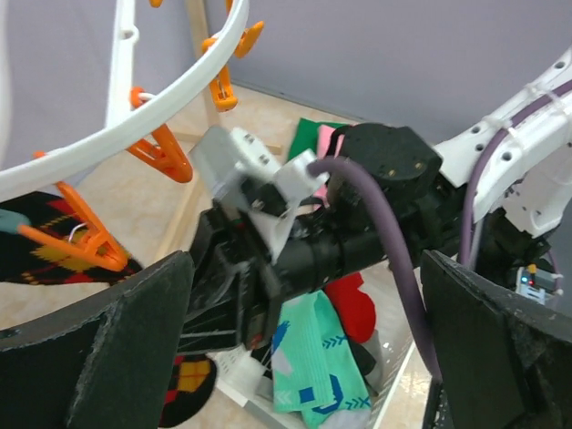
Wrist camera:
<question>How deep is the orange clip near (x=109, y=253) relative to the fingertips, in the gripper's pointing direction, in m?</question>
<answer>0.048</answer>
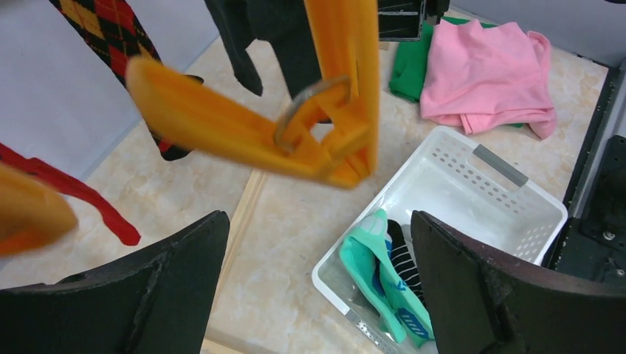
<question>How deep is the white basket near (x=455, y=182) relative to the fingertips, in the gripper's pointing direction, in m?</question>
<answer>0.249</answer>
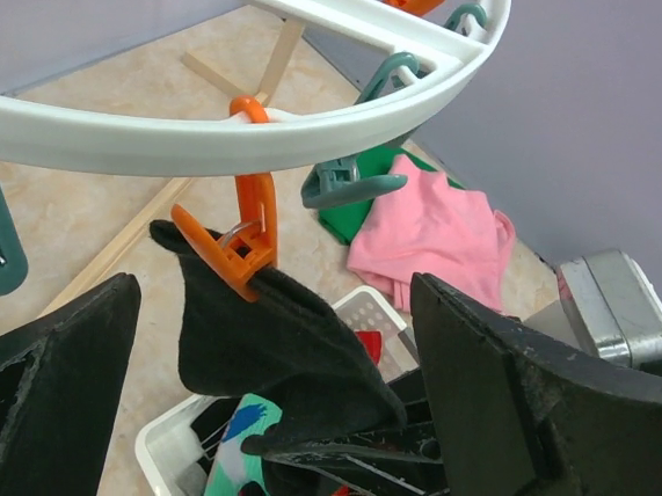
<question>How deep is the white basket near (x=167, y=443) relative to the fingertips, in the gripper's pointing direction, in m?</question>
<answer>0.064</answer>
